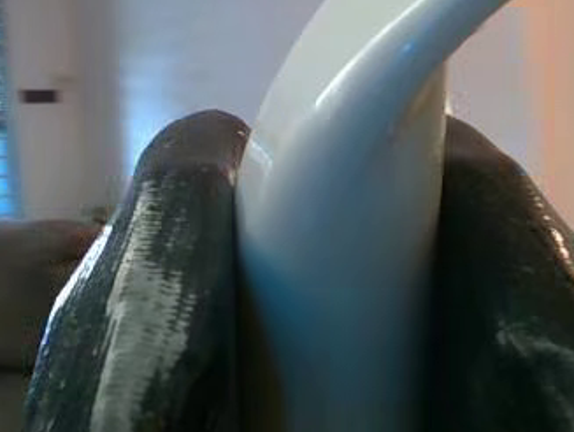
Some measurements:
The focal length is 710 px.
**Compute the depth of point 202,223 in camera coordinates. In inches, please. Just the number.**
2.6

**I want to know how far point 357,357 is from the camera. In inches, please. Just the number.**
2.7

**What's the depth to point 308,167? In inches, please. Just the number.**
2.4

